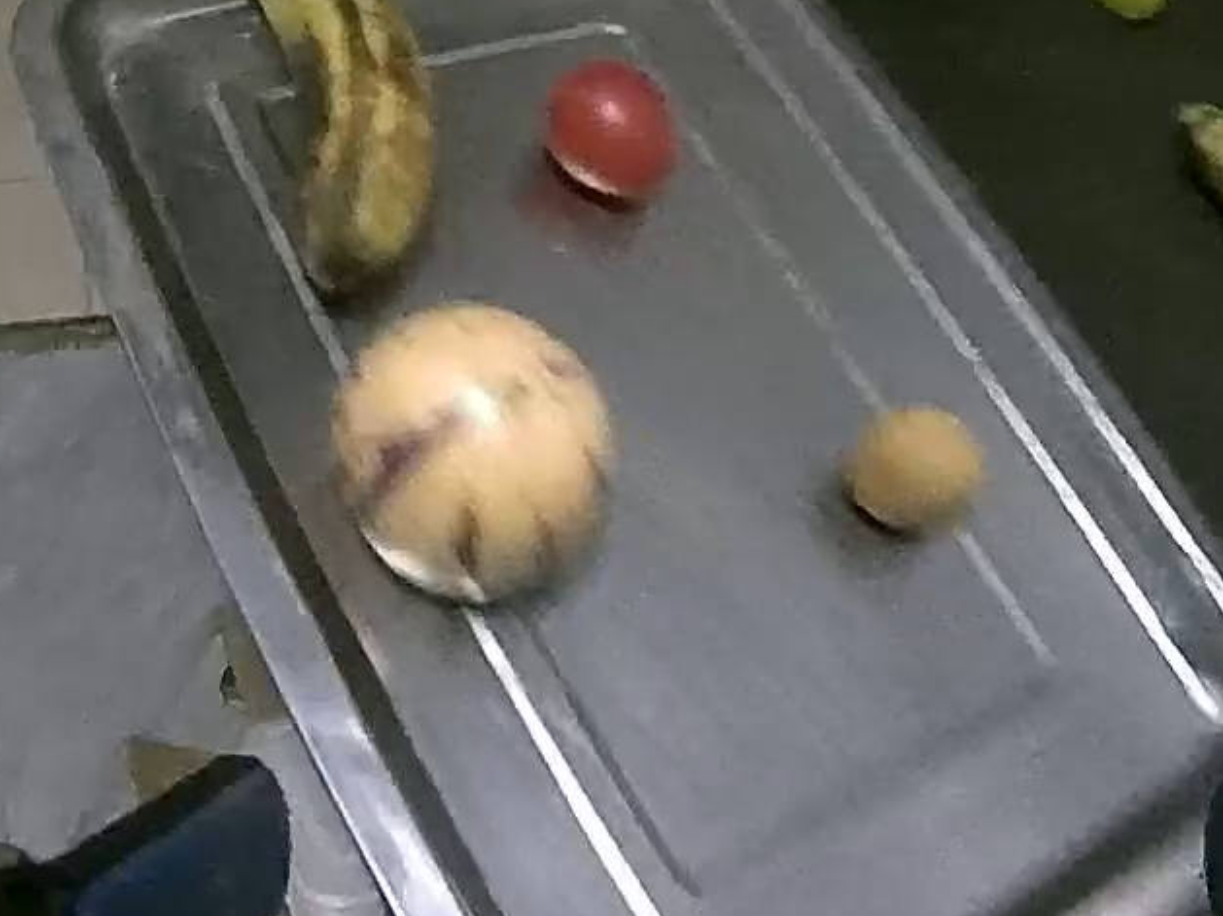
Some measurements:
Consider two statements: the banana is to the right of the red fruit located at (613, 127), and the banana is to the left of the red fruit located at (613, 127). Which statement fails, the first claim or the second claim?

the first claim

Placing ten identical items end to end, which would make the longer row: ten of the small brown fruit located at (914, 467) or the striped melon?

the striped melon

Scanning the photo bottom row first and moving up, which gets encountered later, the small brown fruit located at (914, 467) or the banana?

the banana

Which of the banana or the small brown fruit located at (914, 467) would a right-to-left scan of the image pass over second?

the banana

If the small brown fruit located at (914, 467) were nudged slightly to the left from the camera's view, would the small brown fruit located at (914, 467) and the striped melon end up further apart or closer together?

closer together

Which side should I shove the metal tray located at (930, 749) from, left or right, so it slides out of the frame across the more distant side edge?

right

